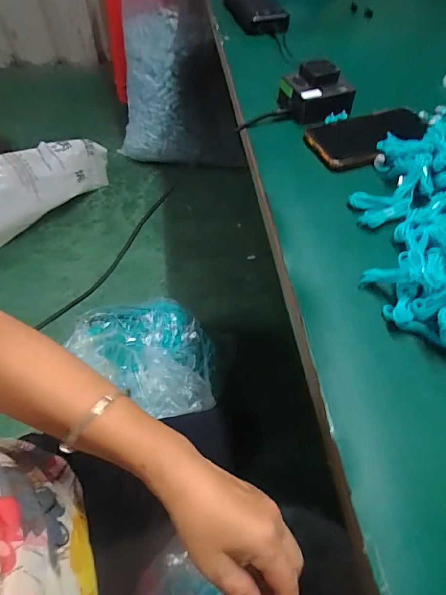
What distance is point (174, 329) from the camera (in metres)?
0.98

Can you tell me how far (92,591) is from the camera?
335 mm

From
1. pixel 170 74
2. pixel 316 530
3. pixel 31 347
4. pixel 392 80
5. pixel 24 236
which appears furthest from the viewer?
pixel 24 236

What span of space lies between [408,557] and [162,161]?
5.070 ft

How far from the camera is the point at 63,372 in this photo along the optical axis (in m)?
0.30

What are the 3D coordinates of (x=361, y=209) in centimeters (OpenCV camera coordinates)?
(14.4, -9.1, 40.8)

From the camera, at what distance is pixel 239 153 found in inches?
54.60

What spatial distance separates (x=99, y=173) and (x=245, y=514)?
1.53 metres

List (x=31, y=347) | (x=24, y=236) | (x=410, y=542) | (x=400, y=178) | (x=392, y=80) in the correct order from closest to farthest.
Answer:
1. (x=410, y=542)
2. (x=31, y=347)
3. (x=400, y=178)
4. (x=392, y=80)
5. (x=24, y=236)

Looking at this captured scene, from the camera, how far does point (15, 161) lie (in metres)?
1.33

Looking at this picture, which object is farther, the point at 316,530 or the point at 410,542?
the point at 316,530

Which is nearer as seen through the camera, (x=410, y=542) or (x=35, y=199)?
(x=410, y=542)

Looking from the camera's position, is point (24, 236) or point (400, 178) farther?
point (24, 236)

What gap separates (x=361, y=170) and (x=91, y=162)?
1302 millimetres

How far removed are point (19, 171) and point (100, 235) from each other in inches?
13.20

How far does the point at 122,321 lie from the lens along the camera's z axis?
100.0 cm

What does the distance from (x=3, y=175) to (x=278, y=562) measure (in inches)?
55.25

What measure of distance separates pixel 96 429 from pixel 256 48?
0.64 m

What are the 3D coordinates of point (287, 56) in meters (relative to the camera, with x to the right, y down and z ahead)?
(0.106, -0.399, 0.651)

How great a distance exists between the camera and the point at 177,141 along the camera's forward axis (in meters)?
1.50

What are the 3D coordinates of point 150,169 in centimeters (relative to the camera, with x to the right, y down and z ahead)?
(-29.7, -51.7, 158.9)

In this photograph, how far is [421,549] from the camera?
10.13 inches

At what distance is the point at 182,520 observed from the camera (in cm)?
27.8
